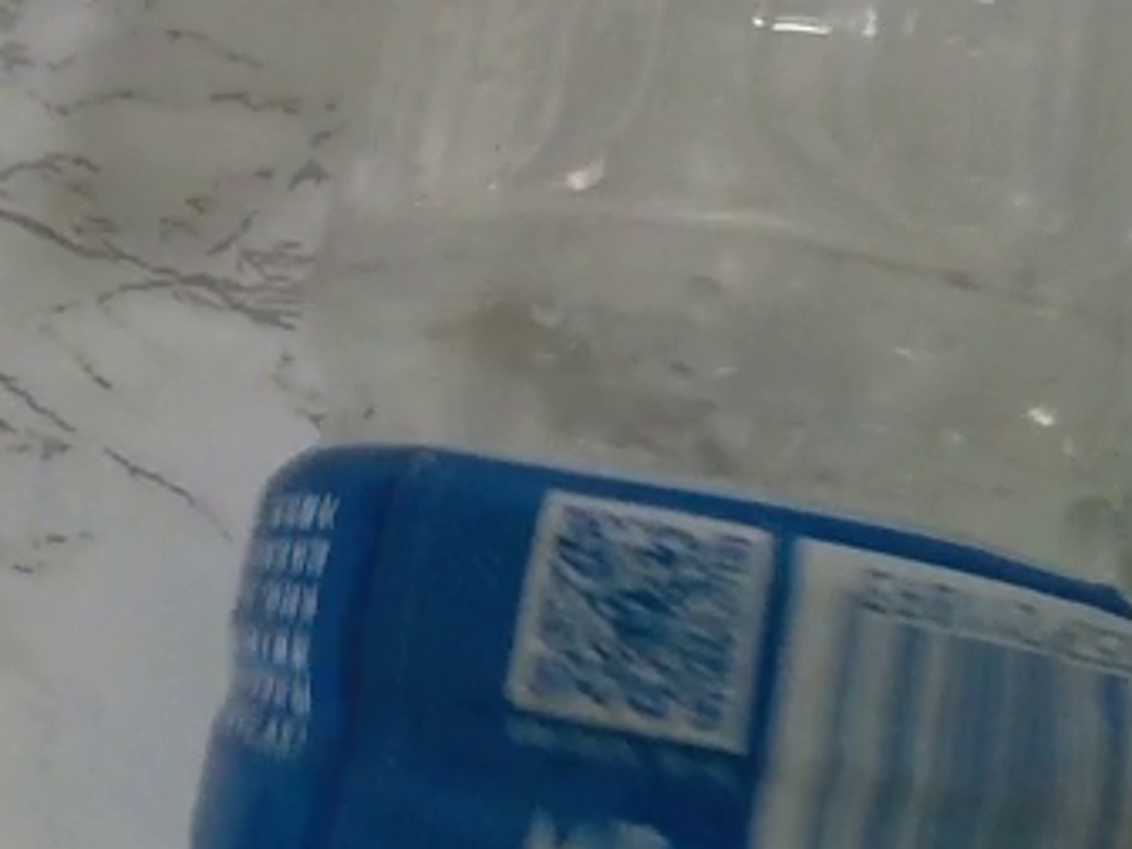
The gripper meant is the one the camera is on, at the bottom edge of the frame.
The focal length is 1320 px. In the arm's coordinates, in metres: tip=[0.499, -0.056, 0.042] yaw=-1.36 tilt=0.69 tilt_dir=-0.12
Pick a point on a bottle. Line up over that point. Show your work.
Bottle: pixel (688, 769)
Spot straight below the gripper: (490, 813)
Offset right in the image ≈ 0.003 m
Offset up in the image ≈ 0.008 m
Image right, in the arm's axes = (cos(yaw), sin(yaw)) = (cos(-1.36), sin(-1.36)) = (0.209, -0.978)
Image up, in the arm's axes = (-sin(yaw), cos(yaw)) = (0.978, 0.209)
Move = offset right × image right + offset up × image up = 0.003 × (0.209, -0.978) + 0.008 × (0.978, 0.209) = (0.008, -0.001) m
Target = tip + move = (0.499, -0.056) + (0.008, -0.001) = (0.507, -0.057) m
Length of the move = √(0.008² + (-0.001)²) = 0.008 m
Already lined up (within 0.02 m)? 0.008 < 0.02, so yes
